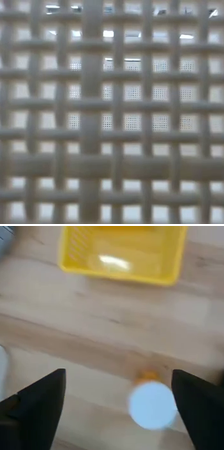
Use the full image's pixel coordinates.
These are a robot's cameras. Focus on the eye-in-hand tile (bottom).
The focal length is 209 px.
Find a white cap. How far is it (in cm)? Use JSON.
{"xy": [152, 405], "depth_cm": 19.3}
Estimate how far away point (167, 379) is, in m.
0.25
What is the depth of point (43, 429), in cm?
7.6
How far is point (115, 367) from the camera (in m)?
0.26
